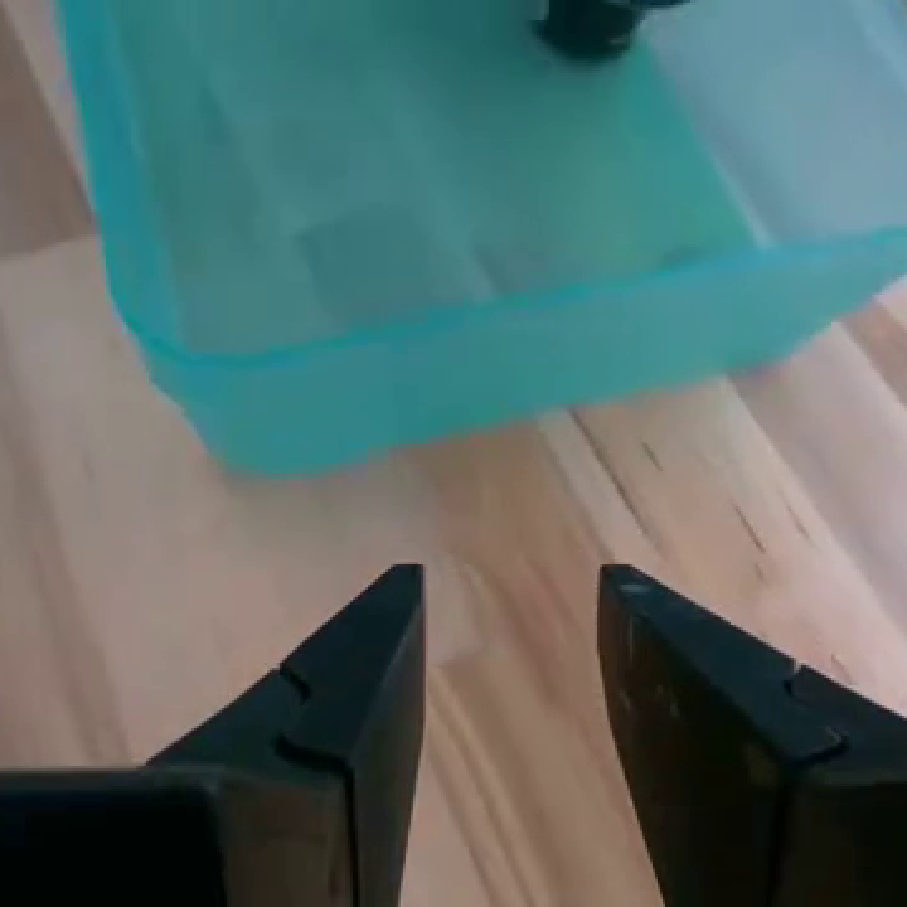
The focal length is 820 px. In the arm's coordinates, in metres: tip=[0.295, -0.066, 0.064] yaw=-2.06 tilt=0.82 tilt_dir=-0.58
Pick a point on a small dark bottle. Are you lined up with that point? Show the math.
Small dark bottle: at (593, 41)
Spot straight below the gripper: (452, 694)
Gap right in the image ≈ 0.046 m
Gap up in the image ≈ 0.205 m
Image right, in the arm's axes = (cos(yaw), sin(yaw)) = (cos(-2.06), sin(-2.06)) = (-0.470, -0.883)
Image up, in the arm's axes = (-sin(yaw), cos(yaw)) = (0.883, -0.470)
Move = gap right × image right + gap up × image up = 0.046 × (-0.470, -0.883) + 0.205 × (0.883, -0.470) = (0.159, -0.137) m
New position = tip + move = (0.295, -0.066) + (0.159, -0.137) = (0.454, -0.203) m
Distance to move = √(0.159² + (-0.137)²) = 0.210 m
Lined up (within 0.02 m)? 0.210 ≥ 0.02, so no
